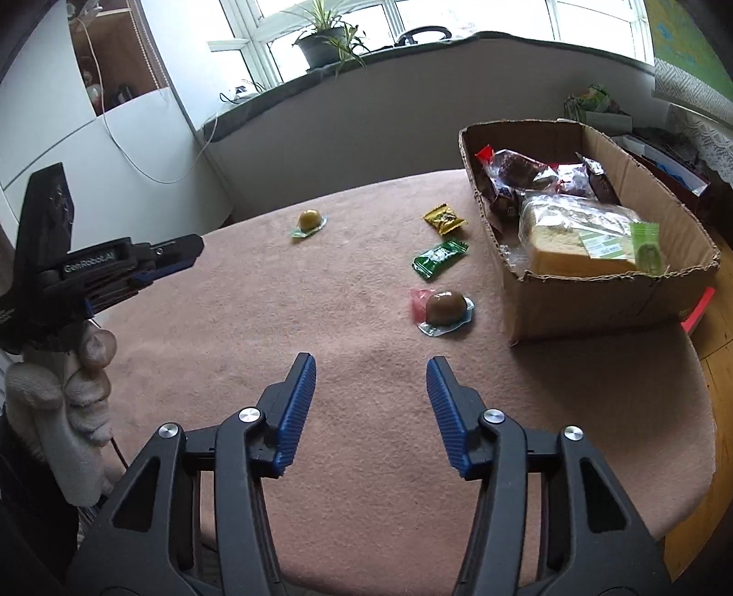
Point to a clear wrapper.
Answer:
(443, 306)

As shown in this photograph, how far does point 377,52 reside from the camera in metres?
0.514

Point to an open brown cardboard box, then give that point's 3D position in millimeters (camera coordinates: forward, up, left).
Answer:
(595, 298), at (107, -4, -113)

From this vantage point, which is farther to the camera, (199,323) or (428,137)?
(428,137)

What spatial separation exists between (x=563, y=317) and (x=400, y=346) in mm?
102

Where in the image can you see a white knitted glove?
(60, 404)

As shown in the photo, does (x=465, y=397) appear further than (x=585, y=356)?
No

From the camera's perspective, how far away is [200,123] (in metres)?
0.677

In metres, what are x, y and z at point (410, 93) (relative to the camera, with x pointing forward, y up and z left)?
(0.588, 0.497, -0.107)

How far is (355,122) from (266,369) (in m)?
0.681

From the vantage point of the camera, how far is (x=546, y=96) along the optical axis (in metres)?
0.522

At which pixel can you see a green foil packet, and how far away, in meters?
(439, 258), 0.221 meters

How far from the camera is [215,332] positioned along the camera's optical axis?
24.9 centimetres

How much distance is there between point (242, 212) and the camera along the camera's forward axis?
885mm

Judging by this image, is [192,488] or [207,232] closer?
[192,488]

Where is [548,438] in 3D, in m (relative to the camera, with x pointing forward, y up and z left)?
(0.065, -0.046, -0.056)

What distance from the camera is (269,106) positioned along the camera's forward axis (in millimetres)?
622

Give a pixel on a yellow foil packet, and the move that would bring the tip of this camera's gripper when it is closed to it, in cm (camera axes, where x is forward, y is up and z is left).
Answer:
(443,219), offset (12.4, 10.2, -6.9)

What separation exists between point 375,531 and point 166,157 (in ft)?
2.882

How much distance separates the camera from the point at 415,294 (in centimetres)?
21.0

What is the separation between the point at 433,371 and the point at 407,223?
0.196m

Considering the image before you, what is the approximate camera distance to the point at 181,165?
0.633 m
